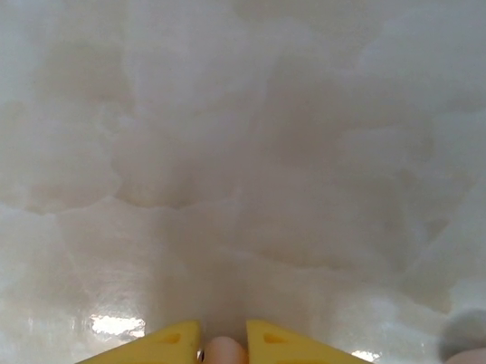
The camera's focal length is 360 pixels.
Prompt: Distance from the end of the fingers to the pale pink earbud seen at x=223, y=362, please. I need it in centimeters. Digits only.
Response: 0.7

